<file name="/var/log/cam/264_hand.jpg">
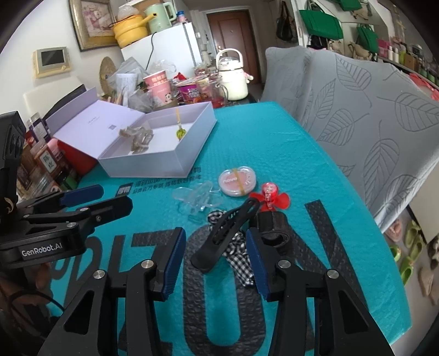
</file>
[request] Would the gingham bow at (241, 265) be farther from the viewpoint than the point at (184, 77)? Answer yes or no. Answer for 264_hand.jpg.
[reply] no
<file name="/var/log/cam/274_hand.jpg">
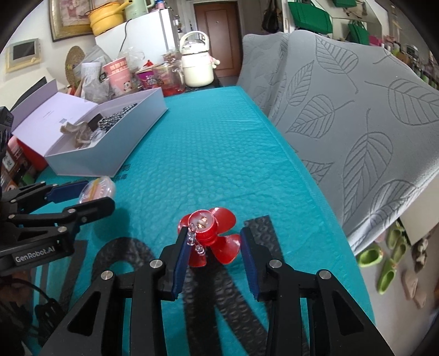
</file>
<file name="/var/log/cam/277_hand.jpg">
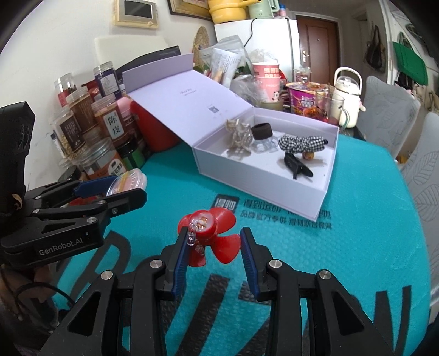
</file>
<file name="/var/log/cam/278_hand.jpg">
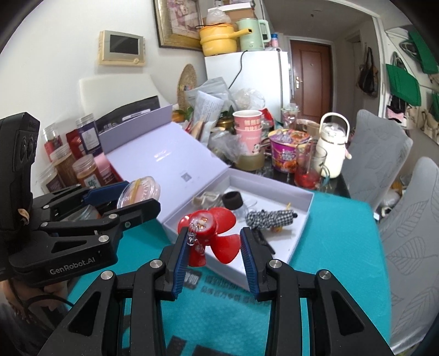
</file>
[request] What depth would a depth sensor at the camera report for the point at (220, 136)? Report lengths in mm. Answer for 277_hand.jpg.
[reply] The scene depth at the point at (220, 136) is 330 mm.
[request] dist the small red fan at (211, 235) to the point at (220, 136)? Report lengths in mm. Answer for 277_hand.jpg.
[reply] The 3D distance between the small red fan at (211, 235) and the point at (220, 136) comes to 261 mm.
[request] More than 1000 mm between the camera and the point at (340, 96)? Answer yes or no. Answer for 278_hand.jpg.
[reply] yes
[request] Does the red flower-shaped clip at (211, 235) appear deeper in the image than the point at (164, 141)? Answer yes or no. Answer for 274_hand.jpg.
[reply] no
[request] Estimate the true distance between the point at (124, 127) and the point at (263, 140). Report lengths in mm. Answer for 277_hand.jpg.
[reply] The point at (124, 127) and the point at (263, 140) sit about 309 mm from each other.
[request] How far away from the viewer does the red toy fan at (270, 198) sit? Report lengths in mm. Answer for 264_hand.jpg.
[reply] The distance between the lens and the red toy fan at (270, 198) is 194 mm.
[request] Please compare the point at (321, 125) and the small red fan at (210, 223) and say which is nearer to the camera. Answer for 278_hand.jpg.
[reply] Comparing the point at (321, 125) with the small red fan at (210, 223), the nearer to the camera is the small red fan at (210, 223).
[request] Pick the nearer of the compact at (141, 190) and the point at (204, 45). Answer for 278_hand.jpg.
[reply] Looking at the compact at (141, 190) and the point at (204, 45), what sits nearer the lens is the compact at (141, 190).
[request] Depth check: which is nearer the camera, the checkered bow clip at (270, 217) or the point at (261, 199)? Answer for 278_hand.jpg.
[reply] When the checkered bow clip at (270, 217) and the point at (261, 199) are compared by distance to the camera, the closer is the checkered bow clip at (270, 217).
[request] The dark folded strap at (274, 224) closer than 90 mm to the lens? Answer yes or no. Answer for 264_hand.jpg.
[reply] no
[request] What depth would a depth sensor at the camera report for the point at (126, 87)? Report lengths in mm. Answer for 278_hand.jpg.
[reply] In camera coordinates, the point at (126, 87) has a depth of 502 mm.
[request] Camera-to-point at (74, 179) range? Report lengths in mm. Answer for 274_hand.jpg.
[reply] The point at (74, 179) is at a depth of 234 mm.
